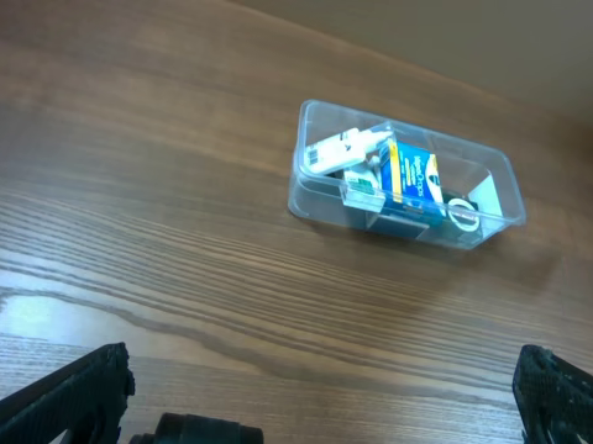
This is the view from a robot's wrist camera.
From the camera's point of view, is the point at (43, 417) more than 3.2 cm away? Yes.
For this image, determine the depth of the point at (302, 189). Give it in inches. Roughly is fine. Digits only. 19
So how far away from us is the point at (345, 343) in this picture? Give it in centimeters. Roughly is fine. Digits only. 46
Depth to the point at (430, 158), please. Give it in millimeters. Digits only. 559
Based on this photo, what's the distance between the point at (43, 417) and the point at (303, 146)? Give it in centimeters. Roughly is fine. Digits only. 41
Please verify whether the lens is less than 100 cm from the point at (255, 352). Yes.
